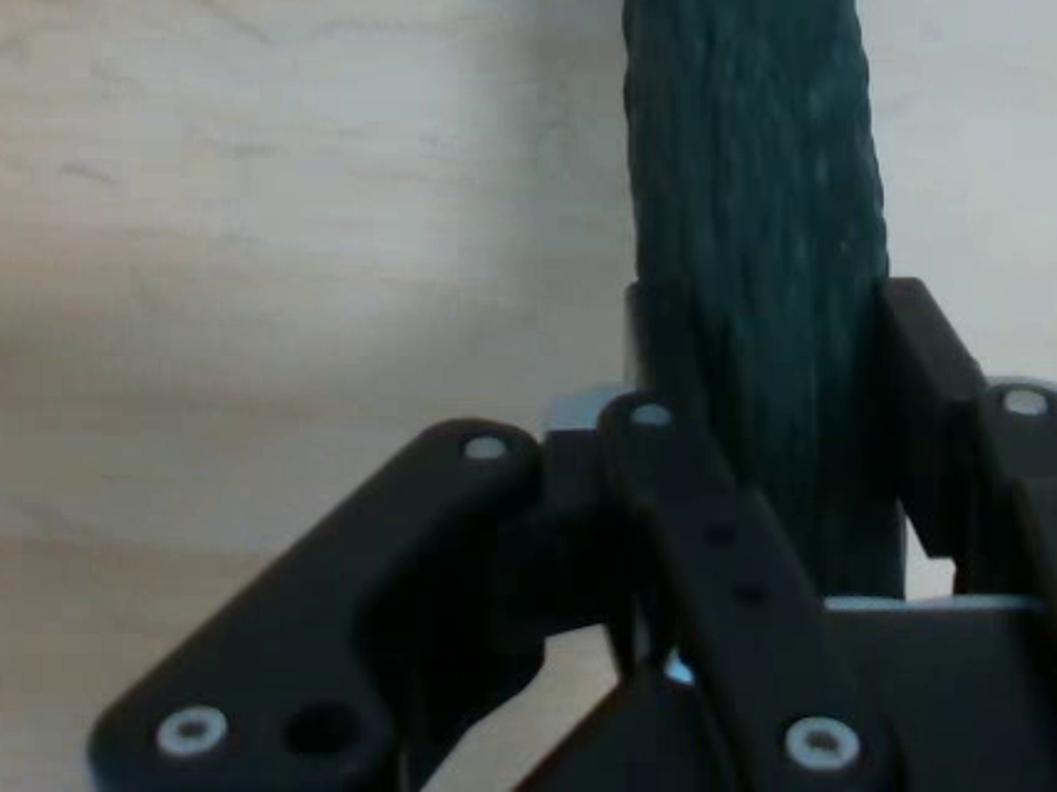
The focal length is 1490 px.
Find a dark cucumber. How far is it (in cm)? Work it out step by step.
Position in the image: (753, 172)
Opposite edges: (628, 107), (868, 90)
Size in pixels = √((868 − 628)² + (107 − 90)²) = 241 px
True size ≈ 3.2 cm
Distance = focal length × true size / size in pixels = 1490 × 3.2 / 241 = 19.8 cm
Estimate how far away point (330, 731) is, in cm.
10.7
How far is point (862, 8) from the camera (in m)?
0.279
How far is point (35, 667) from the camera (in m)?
0.254
